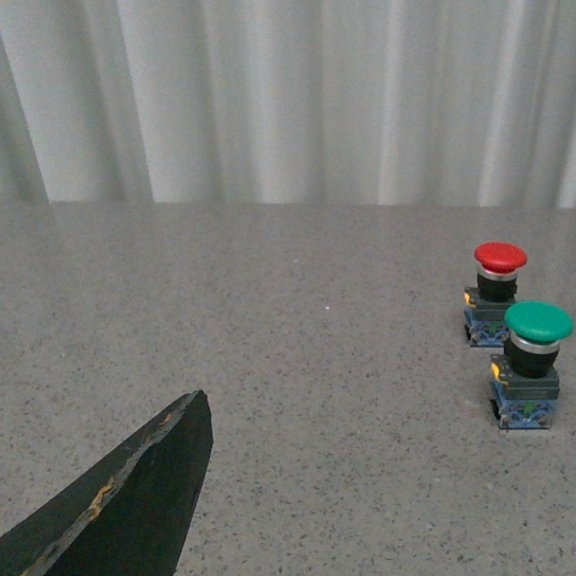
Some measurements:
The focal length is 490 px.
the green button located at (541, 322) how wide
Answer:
I'd say 3.6 centimetres.
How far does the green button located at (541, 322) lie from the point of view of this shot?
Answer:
The depth is 27.6 centimetres.
